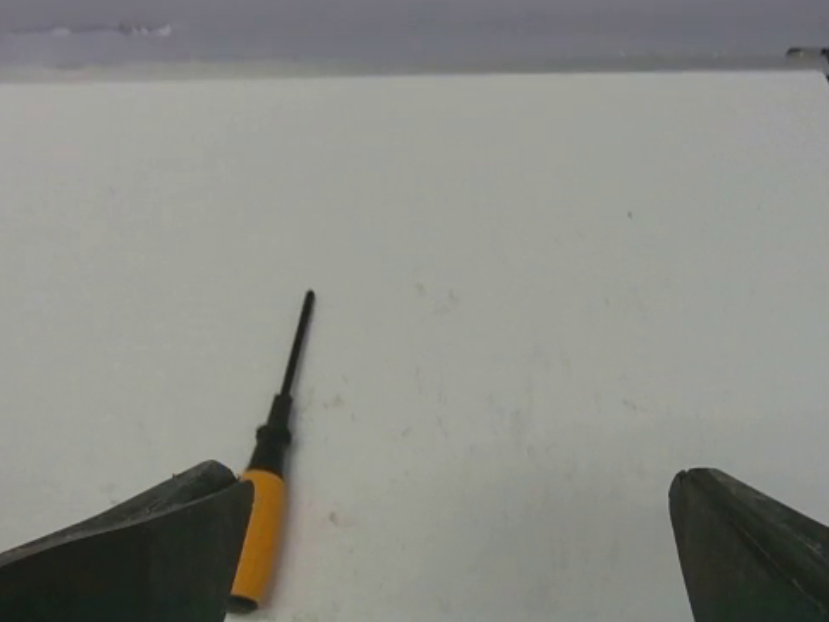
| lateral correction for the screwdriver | left |
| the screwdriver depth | 12.5 in |
